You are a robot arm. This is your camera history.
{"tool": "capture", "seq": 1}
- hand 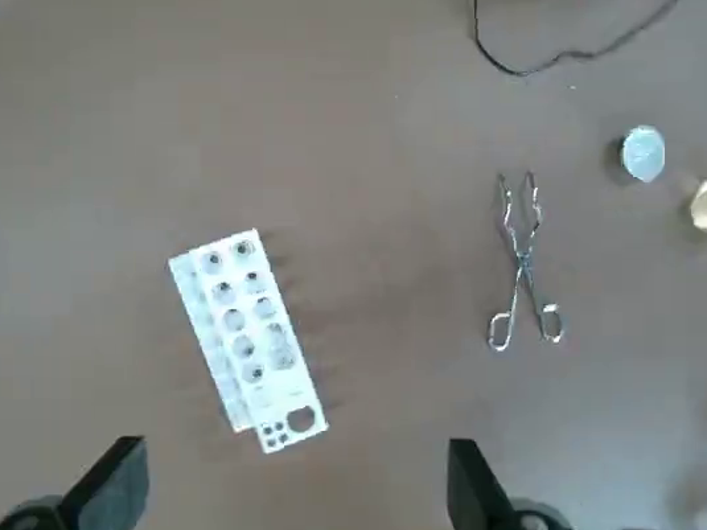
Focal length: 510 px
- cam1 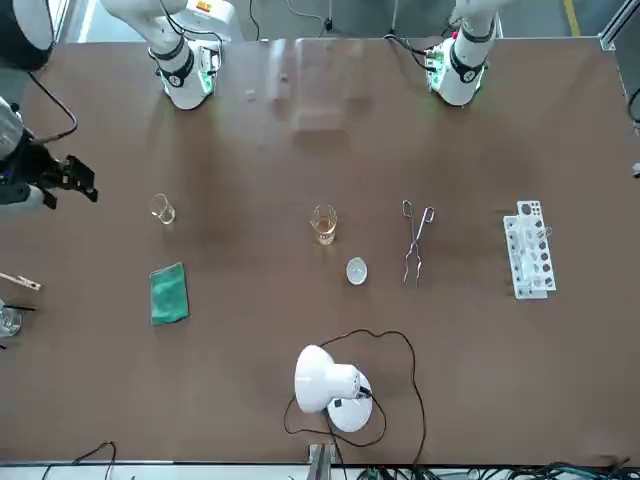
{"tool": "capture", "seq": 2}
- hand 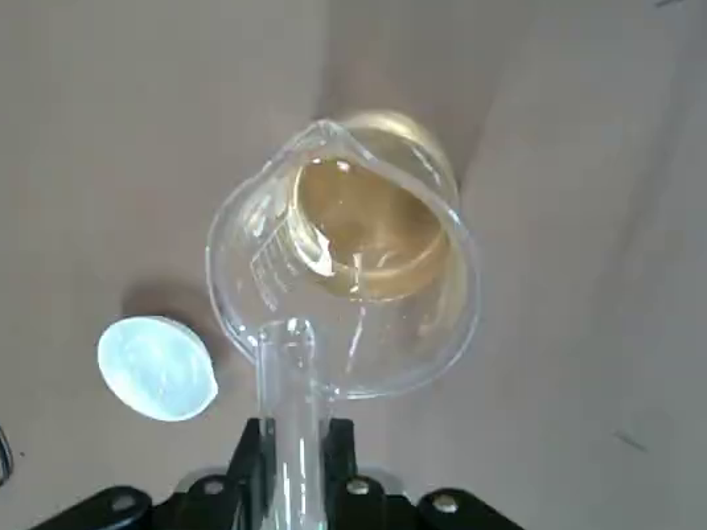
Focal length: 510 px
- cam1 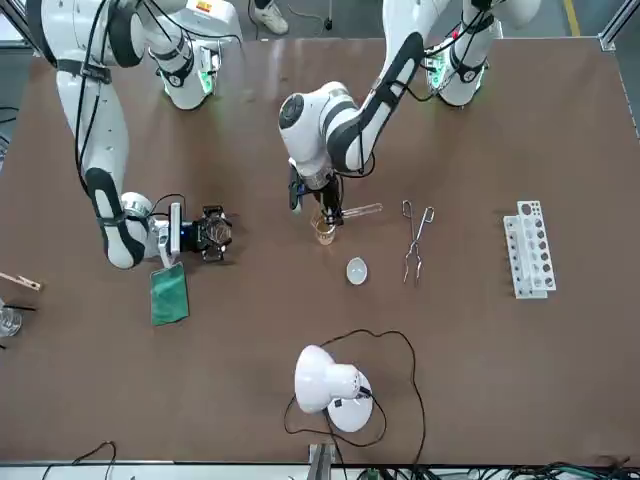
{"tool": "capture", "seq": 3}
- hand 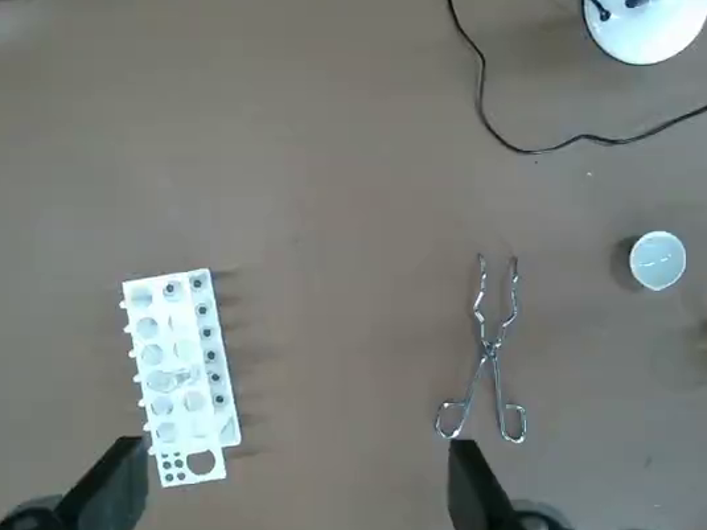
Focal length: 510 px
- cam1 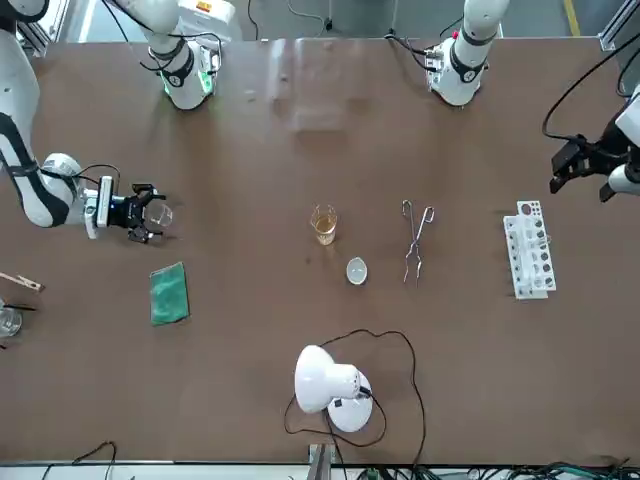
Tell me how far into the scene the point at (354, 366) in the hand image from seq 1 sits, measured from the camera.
roughly 63.6cm
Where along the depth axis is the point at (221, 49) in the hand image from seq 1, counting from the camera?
roughly 58.4cm
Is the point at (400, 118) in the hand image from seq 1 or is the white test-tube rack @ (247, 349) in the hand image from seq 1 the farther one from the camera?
the point at (400, 118) in the hand image from seq 1
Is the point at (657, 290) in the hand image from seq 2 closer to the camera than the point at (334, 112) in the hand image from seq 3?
yes
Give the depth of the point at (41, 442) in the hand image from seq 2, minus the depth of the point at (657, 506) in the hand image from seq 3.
-30.1cm
